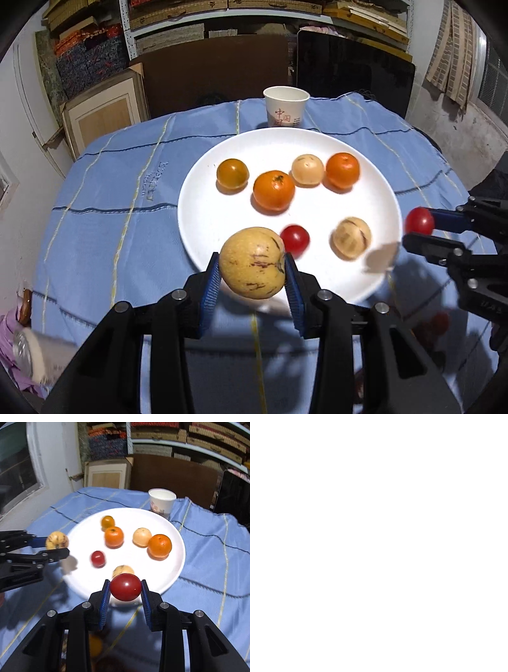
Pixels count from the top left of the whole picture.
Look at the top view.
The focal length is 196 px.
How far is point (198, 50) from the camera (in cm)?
76.6
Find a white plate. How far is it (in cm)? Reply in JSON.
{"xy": [203, 204], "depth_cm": 22.1}
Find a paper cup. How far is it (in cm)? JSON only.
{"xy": [286, 106], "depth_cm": 25.7}
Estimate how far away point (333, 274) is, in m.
0.176
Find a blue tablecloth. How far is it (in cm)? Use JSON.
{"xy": [105, 204], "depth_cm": 24.4}
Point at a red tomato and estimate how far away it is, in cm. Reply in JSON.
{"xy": [294, 238], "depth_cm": 17.3}
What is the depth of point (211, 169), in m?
0.245
